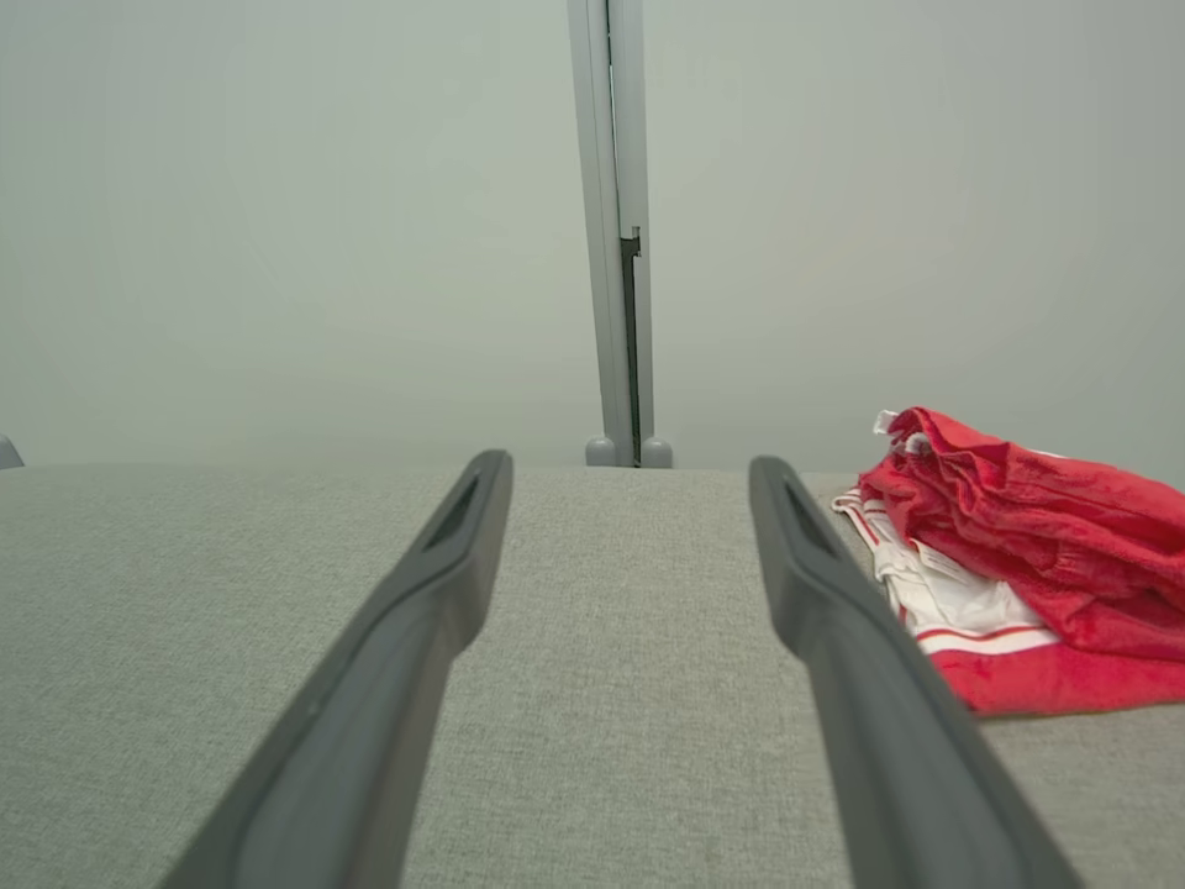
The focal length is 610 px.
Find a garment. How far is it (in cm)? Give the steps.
Position in the image: (1180, 619)
Edge pixels: (1060, 711), (1134, 475)
Size in the image = sqrt((1134 - 1060)**2 + (711 - 475)**2) = 247 px
True size ~ 10.9 cm
Depth = focal length * true size / size in the image = 610 * 10.9 / 247 = 26.9 cm
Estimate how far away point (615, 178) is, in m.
0.64
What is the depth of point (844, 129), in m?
0.58
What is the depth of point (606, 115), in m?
0.61
